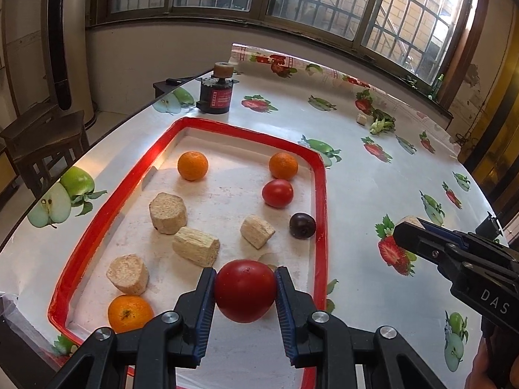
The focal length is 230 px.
Between the smaller tomato located at (277, 193) and the large red tomato located at (245, 291), the one that lies farther from the camera is the smaller tomato.
The dark plum sits 22.4 centimeters from the camera.
From the image, the width of the dark plum is estimated at 2.8 centimeters.
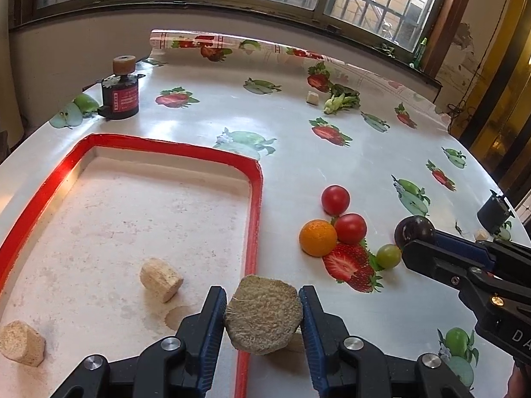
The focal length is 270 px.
Between the red-edged tray and the rough grey-brown block, the one that lies farther from the camera is the red-edged tray.
From the image, the width of the rough grey-brown block is estimated at 3.0 centimeters.
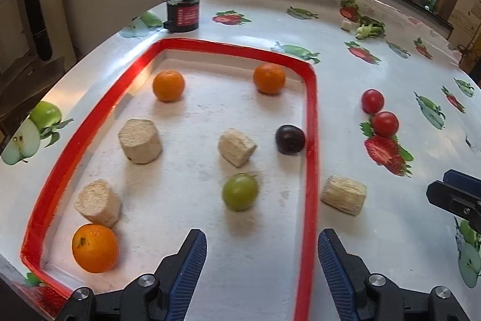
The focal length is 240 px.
Between the dark jar and the beige block, the one that lies farther from the camera is the dark jar.
